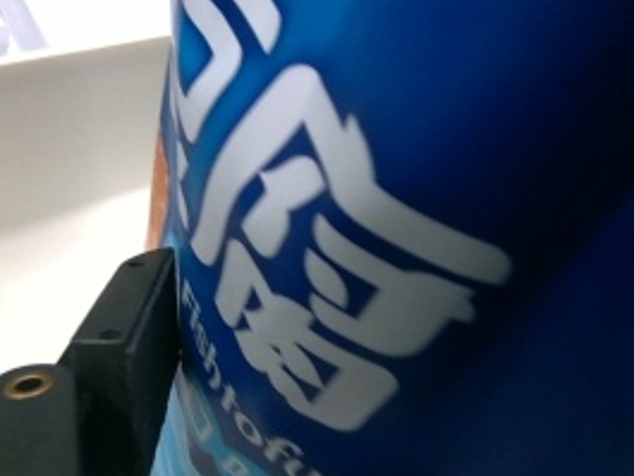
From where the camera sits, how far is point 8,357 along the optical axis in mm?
186

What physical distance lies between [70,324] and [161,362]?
14.5cm

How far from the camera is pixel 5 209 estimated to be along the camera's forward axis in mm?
211

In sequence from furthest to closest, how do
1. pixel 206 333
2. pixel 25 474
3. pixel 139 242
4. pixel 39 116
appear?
pixel 139 242, pixel 39 116, pixel 206 333, pixel 25 474

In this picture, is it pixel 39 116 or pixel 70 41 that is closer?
pixel 39 116

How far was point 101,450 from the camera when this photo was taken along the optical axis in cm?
6.8

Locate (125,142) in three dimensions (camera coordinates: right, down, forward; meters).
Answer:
(-0.087, -0.043, 0.228)

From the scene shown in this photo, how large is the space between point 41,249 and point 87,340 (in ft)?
0.586

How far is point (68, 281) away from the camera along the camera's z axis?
0.213 metres

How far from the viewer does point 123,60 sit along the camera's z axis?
0.202 metres

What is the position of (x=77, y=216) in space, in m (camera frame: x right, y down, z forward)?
(-0.113, -0.010, 0.234)

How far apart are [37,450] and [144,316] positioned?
1.00 inches

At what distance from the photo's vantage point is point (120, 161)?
233 mm

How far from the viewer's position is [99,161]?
225 mm

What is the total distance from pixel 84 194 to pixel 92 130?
0.035 meters

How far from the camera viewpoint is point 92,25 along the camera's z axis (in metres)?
0.347

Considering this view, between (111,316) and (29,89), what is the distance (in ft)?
0.501

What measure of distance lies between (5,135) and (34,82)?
0.080ft

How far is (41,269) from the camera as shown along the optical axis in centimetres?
21.3

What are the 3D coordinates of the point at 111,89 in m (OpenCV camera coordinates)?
(-0.085, -0.061, 0.206)

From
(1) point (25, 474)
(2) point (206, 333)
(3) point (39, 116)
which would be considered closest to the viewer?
(1) point (25, 474)

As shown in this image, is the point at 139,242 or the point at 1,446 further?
the point at 139,242
